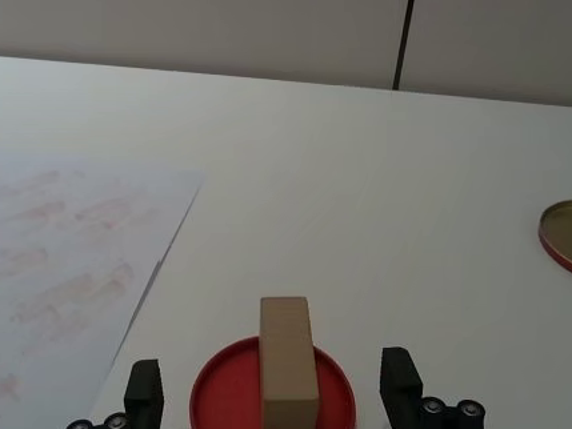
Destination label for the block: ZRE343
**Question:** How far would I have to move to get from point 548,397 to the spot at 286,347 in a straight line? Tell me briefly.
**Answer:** Straight line: 11.6 cm.

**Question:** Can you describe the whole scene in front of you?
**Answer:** A tan block rests over a round red object on a white surface, with two black gripper fingers on either side. Pale sheets with faint reddish smudges lie to the left, and part of a round gold item with a reddish rim shows at the right edge. A light wall or panel with a dark vertical line is in the background.

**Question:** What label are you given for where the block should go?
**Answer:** ZRE343

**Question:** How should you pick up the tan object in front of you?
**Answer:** Close both fingers evenly on its long sides and lift it straight up.

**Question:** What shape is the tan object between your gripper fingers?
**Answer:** A rectangular block

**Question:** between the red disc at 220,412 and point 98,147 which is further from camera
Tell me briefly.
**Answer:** Point 98,147 is the more distant one.

